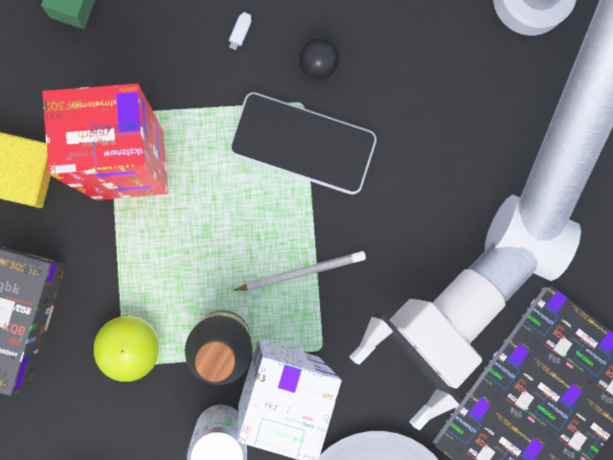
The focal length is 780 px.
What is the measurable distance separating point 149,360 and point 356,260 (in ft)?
0.785

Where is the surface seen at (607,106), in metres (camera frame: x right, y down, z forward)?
(0.246, -0.101, 0.646)

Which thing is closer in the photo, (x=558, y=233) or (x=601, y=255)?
(x=558, y=233)

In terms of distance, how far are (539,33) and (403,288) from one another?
12.56 inches

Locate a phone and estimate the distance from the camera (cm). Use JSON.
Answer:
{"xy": [303, 143], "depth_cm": 83.9}

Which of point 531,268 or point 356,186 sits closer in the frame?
point 531,268

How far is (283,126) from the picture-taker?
2.752 feet

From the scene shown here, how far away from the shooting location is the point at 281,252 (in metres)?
0.838

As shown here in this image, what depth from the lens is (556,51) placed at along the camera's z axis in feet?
2.882

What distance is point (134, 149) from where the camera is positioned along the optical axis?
0.625 metres

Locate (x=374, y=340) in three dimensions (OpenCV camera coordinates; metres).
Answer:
(0.064, 0.103, 0.732)

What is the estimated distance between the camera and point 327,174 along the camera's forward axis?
839mm

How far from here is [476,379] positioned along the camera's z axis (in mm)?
847

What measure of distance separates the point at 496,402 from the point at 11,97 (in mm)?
607

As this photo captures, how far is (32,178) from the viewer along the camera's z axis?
0.784m

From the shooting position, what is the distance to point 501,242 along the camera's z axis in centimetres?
76.2

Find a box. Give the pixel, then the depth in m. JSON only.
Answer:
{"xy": [286, 402], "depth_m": 0.642}

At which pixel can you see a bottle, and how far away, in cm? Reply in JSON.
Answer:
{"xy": [218, 348], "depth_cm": 59.9}

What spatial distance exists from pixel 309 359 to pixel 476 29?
0.410 metres
